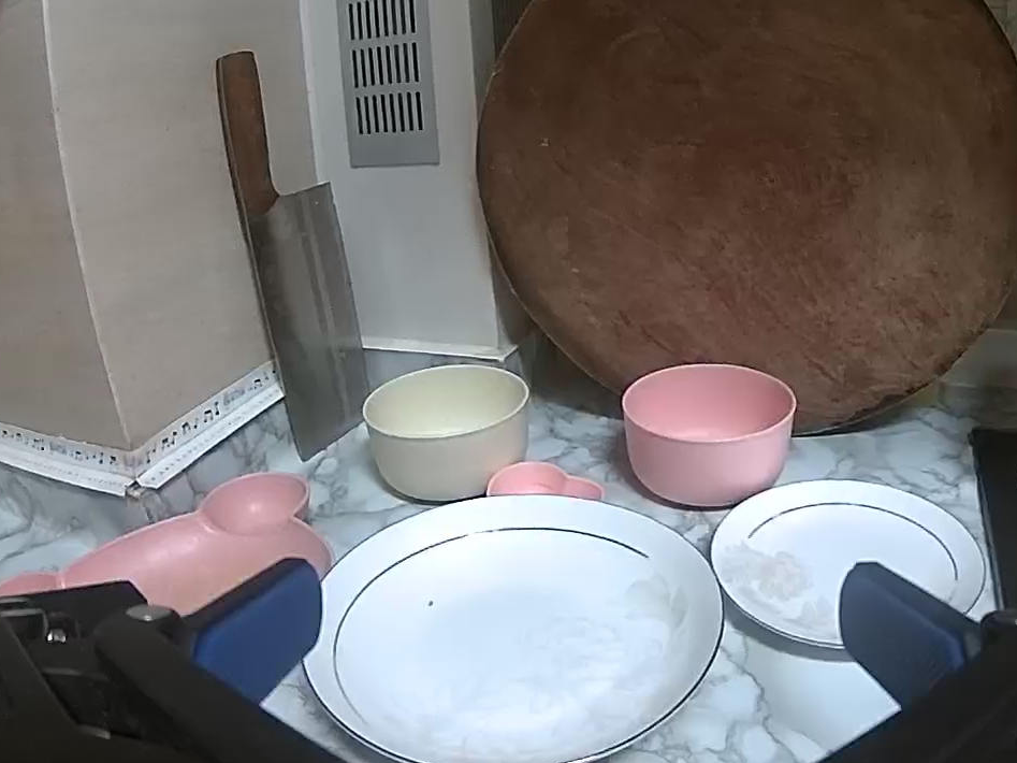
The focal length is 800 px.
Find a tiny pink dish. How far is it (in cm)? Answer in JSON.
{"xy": [587, 489], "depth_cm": 49.7}
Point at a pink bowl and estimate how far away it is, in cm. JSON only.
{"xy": [683, 455], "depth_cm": 47.9}
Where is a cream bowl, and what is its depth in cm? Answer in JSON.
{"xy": [468, 435], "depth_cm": 49.6}
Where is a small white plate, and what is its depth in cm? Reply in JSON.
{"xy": [784, 551], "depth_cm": 44.7}
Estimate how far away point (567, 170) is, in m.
0.526
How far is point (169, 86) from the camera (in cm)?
43.9
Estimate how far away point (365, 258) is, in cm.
62.3
